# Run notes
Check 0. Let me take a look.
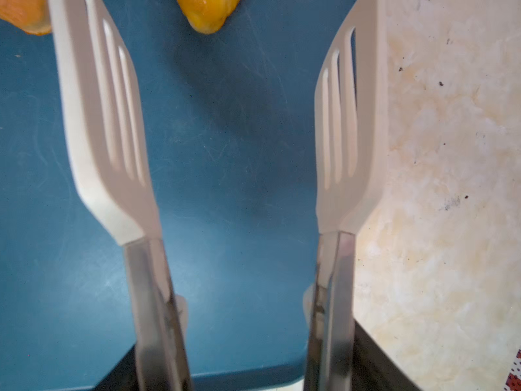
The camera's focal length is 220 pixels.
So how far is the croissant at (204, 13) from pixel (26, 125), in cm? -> 11.9 cm
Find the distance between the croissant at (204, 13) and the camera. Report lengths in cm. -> 11.7 cm
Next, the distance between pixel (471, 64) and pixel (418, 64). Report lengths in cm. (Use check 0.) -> 6.3 cm
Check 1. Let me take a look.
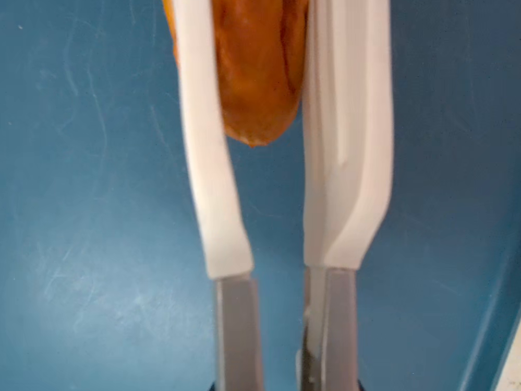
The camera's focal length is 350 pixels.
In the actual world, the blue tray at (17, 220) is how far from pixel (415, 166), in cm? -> 16.6 cm
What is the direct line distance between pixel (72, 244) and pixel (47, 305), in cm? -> 2.8 cm
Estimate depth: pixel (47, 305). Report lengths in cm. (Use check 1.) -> 15.1 cm
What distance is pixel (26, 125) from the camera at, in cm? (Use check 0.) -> 11.9 cm
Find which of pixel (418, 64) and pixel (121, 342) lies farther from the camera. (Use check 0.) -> pixel (418, 64)
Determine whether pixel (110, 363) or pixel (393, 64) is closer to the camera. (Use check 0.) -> pixel (110, 363)
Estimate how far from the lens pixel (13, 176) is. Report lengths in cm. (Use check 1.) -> 14.1 cm
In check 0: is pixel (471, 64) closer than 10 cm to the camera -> no
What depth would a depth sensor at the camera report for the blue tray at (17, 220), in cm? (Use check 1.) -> 14.4 cm
